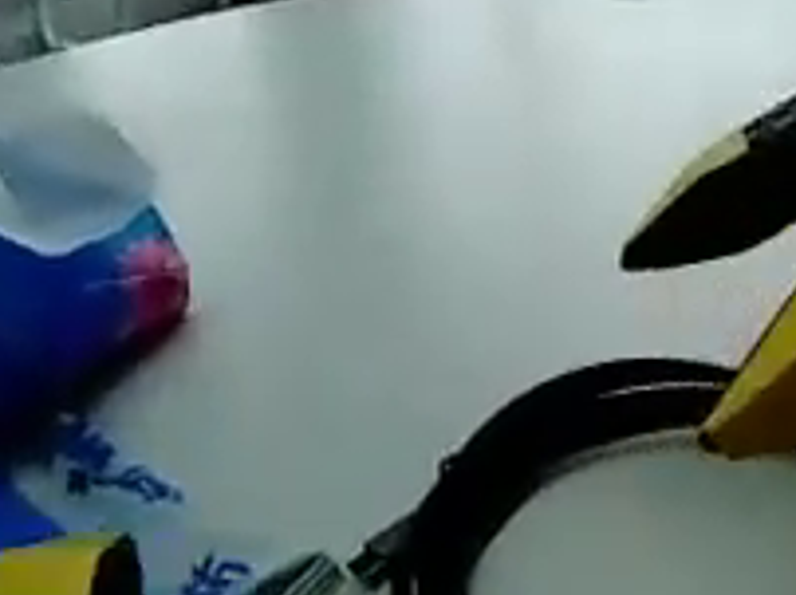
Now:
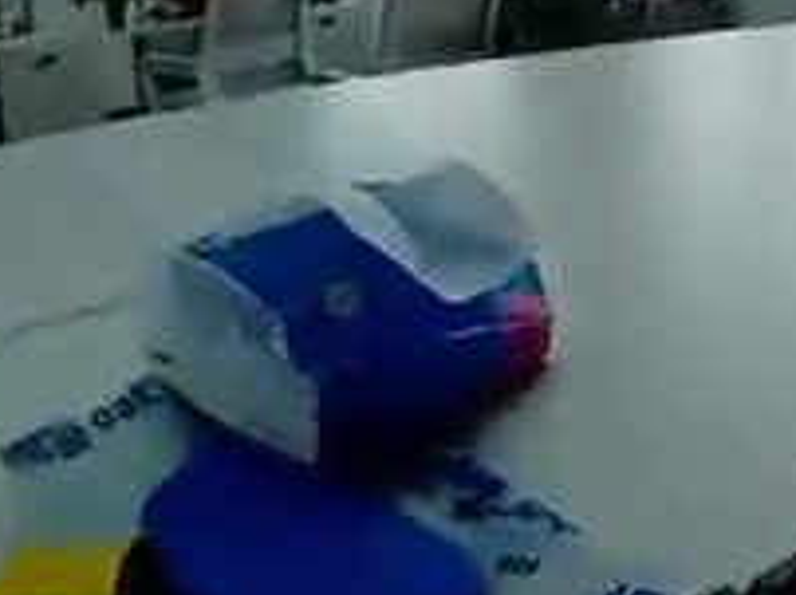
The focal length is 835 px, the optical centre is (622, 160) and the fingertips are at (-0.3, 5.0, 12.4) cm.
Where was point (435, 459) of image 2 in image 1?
[52, 429]
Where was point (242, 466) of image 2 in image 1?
out of view
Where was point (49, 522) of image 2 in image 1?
out of view
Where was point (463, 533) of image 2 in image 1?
[64, 509]
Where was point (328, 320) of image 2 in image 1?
out of view
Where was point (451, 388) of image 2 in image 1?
[71, 351]
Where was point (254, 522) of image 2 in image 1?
out of view
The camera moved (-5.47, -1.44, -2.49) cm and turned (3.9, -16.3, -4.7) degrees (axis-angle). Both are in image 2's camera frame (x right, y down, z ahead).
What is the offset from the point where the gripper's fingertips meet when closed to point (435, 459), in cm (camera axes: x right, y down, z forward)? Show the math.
Match in image 1: (52, 429)
Lens distortion: too large to triangulate
Depth by eye ≈ 25.8 cm
Right of the camera ≈ -6.2 cm
Down from the camera ≈ 9.8 cm
Offset = (right, down, depth) − fingertips = (-6.2, 9.8, 25.8) − (-0.3, 5.0, 12.4) = (-5.9, 4.8, 13.4) cm
Between the fingers? no
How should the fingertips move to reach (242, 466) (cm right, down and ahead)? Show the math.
Match in image 1: out of view, so can't triangulate
Depth by eye ≈ 22.9 cm
Right of the camera ≈ -11.9 cm
Down from the camera ≈ 9.6 cm
Offset = (right, down, depth) − fingertips = (-11.9, 9.6, 22.9) − (-0.3, 5.0, 12.4) = (-11.6, 4.6, 10.5) cm
Between the fingers? no
